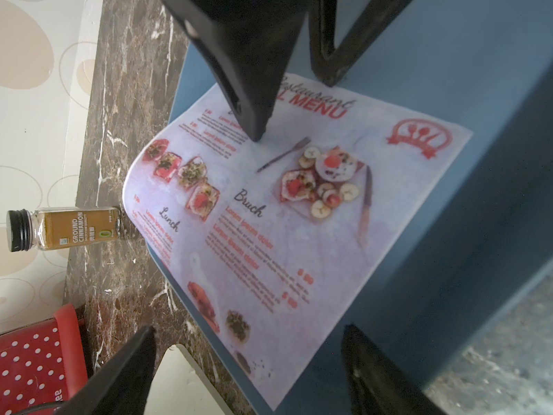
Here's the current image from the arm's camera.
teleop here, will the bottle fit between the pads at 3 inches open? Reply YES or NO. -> YES
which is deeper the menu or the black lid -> the black lid
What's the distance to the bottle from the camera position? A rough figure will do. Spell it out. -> ten inches
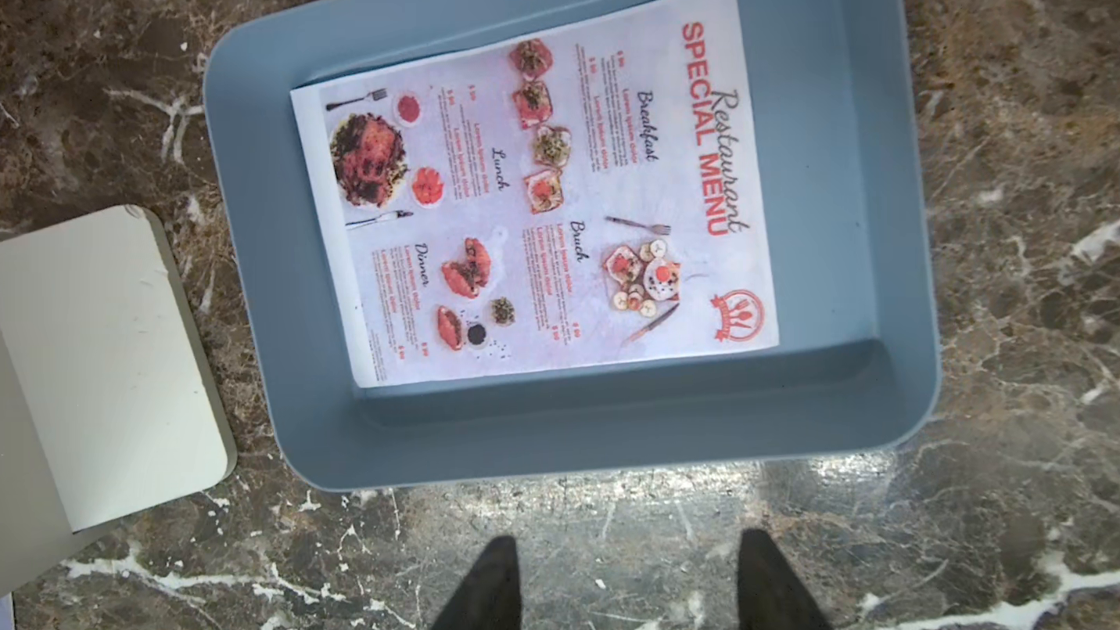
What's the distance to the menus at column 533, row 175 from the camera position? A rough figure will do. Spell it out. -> nine inches
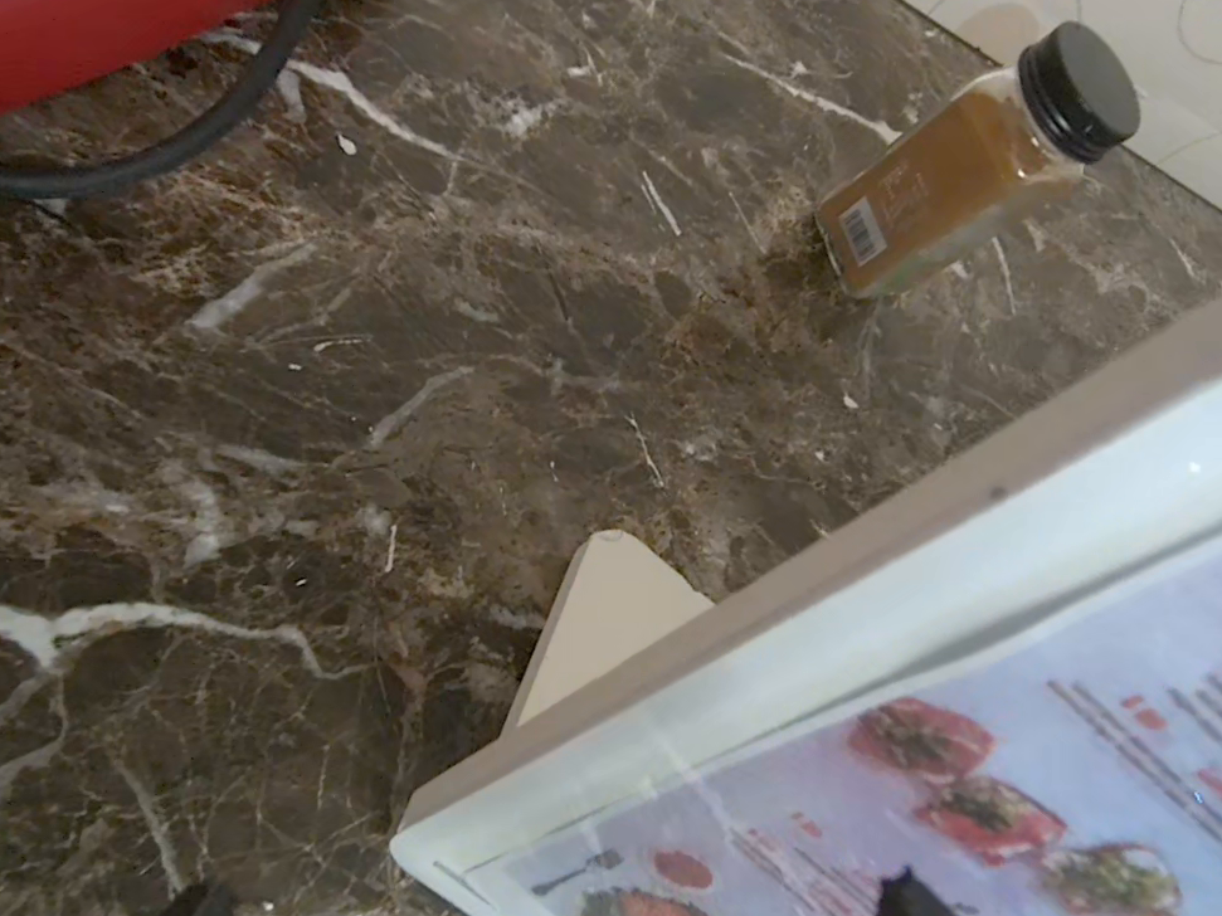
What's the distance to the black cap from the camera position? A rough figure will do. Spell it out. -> eleven inches
